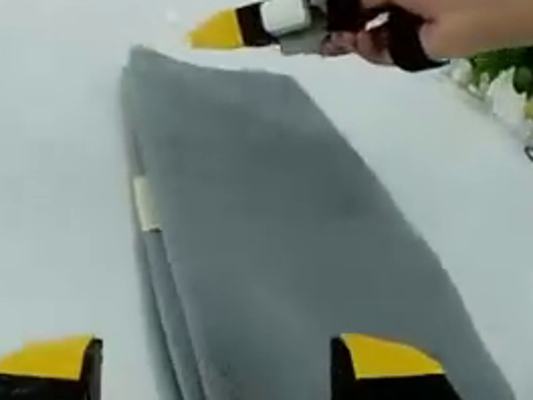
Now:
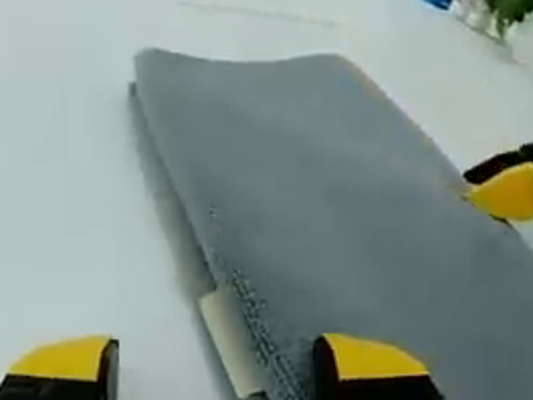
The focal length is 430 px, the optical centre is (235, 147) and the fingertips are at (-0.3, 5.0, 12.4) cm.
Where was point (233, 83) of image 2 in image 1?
[201, 90]
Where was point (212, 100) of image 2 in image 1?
[185, 105]
